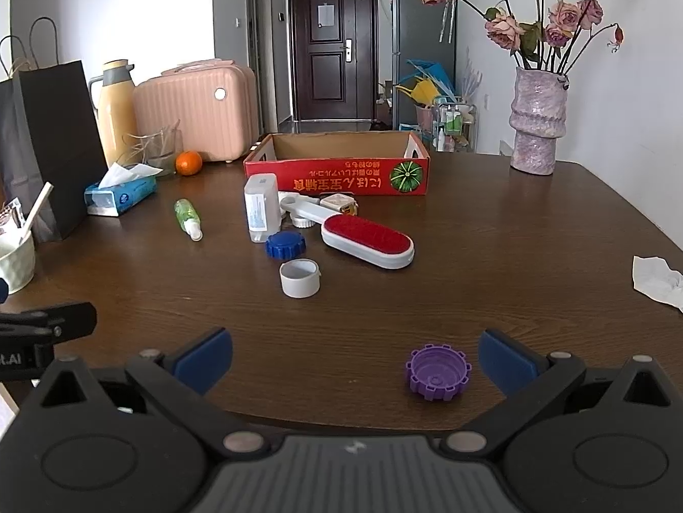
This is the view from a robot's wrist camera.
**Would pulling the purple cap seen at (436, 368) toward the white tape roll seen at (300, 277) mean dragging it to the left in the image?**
yes

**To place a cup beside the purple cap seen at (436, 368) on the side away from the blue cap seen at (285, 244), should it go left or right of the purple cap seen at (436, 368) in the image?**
right

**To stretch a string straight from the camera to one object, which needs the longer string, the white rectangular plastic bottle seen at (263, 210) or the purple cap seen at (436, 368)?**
the white rectangular plastic bottle

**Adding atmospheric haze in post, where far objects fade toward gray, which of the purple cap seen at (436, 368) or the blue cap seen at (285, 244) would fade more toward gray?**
the blue cap

